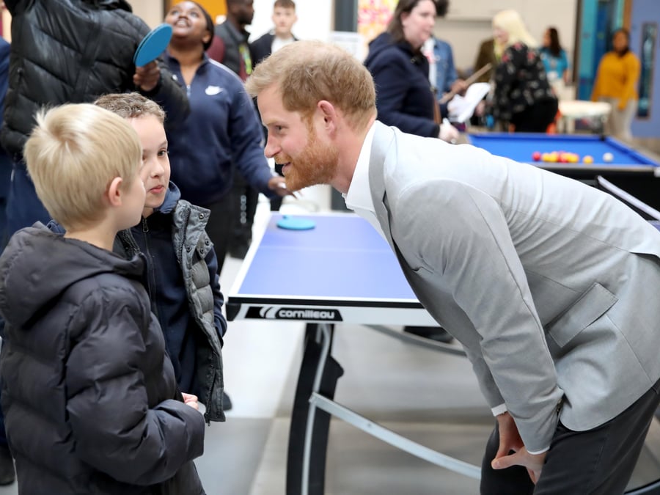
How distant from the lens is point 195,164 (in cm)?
345

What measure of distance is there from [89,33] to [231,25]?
332 centimetres

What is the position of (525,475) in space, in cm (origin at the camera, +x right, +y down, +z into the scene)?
(47, 55, 206)

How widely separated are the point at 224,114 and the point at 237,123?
8 centimetres

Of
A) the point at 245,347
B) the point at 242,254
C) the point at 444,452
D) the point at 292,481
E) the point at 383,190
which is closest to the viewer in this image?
the point at 383,190

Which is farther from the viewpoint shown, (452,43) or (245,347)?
(452,43)

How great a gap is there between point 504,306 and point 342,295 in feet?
3.48

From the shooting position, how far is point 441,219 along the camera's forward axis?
1.49 m

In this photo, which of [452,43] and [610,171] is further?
[452,43]

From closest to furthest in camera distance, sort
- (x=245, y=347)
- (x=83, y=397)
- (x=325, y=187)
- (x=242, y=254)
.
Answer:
(x=83, y=397)
(x=245, y=347)
(x=242, y=254)
(x=325, y=187)

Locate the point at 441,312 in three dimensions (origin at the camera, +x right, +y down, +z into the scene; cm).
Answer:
(23, 13, 176)

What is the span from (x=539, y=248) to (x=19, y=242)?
94cm

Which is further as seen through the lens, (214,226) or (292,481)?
(214,226)

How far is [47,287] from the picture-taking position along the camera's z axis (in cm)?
136

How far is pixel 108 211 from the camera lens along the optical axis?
143cm

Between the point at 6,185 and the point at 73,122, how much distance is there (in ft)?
7.78

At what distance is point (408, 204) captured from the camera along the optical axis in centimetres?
151

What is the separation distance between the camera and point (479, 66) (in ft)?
32.2

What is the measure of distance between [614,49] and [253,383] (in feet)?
28.6

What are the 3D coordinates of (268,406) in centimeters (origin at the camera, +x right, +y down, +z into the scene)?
(-27, 69, 374)

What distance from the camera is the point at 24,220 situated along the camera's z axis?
268 cm

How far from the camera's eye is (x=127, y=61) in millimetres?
2797

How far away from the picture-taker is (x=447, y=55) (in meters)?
6.83
